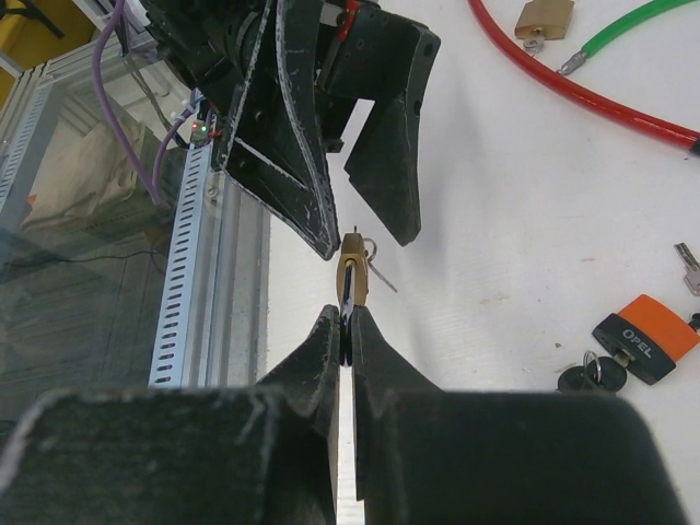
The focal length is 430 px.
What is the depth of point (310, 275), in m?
0.395
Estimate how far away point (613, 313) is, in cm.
27.8
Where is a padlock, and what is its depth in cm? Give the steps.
Pixel: (648, 336)
Endpoints: (623, 360), (670, 311)
Apparent size = √((670 - 623)² + (360 - 311)²) = 68 px
Physical size ≈ 4.4 cm
Distance from the camera = focal length × physical size / apparent size = 430 × 4.4 / 68 = 27.8 cm
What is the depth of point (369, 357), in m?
0.097
